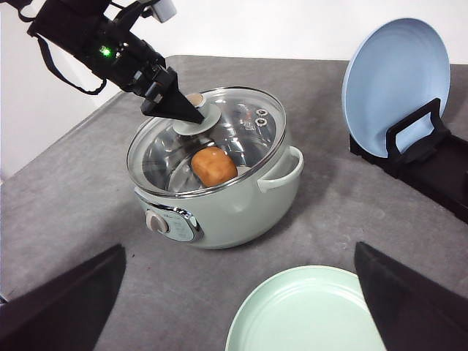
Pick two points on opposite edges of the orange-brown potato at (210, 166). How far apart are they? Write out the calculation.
Actual size ≈ 6.0 cm
Endpoints: (196, 174), (230, 157)
Apparent size = √((230 − 196)² + (174 − 157)²) = 38 px
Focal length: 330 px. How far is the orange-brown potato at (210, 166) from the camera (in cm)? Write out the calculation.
Depth = focal length × actual size ÷ apparent size = 330 × 6.0 ÷ 38 = 52.1 cm
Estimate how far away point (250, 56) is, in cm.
94.1
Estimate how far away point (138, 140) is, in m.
0.521
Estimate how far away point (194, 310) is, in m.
0.440
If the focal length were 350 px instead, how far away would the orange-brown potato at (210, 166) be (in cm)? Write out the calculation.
Depth = focal length × actual size ÷ apparent size = 350 × 6.0 ÷ 38 = 55.3 cm
